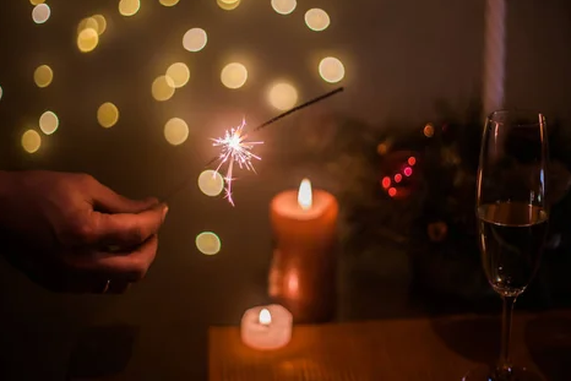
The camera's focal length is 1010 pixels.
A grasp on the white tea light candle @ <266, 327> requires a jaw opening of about 4.0 centimeters.
